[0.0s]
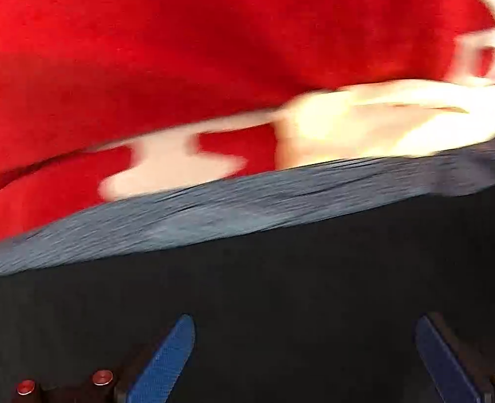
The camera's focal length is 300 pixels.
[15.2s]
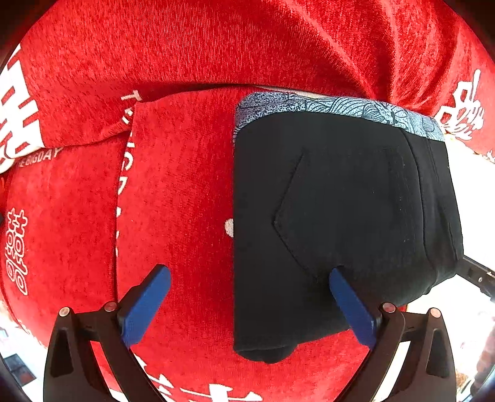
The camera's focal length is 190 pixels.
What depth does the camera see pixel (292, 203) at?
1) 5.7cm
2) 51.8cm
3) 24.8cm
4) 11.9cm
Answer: 4) 11.9cm
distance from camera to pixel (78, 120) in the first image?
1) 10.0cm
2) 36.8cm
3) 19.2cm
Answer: 3) 19.2cm
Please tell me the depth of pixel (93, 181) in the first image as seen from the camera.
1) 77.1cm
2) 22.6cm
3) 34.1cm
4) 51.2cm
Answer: 2) 22.6cm
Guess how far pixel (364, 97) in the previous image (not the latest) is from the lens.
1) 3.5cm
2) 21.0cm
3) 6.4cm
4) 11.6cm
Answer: 2) 21.0cm
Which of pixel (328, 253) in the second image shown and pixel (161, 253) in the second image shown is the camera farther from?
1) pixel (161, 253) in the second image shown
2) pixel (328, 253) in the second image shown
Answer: 1) pixel (161, 253) in the second image shown
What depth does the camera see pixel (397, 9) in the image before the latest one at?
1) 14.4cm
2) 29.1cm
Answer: 1) 14.4cm
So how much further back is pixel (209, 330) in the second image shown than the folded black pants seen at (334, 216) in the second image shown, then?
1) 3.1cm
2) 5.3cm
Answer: 2) 5.3cm
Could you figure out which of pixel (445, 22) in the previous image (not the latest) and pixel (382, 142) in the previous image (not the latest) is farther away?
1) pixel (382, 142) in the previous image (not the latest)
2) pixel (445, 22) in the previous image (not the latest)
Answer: 1) pixel (382, 142) in the previous image (not the latest)
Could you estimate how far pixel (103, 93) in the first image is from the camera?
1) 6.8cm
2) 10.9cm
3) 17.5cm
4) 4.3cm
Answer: 3) 17.5cm
